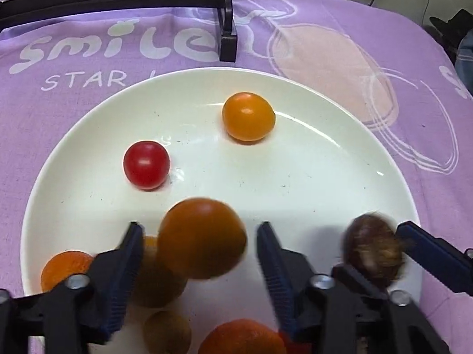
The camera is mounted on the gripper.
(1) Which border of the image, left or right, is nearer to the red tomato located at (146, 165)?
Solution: Left.
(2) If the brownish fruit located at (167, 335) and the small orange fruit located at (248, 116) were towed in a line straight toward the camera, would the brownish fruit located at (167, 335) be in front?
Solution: Yes.
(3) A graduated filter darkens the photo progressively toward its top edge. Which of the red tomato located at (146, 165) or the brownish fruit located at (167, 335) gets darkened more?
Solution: The red tomato.
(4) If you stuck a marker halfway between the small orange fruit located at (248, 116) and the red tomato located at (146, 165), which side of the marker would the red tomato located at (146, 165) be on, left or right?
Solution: Left.
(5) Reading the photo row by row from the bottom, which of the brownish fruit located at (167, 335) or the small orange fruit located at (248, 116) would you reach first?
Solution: The brownish fruit.
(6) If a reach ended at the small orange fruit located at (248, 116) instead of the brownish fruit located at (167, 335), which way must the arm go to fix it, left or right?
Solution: Left.
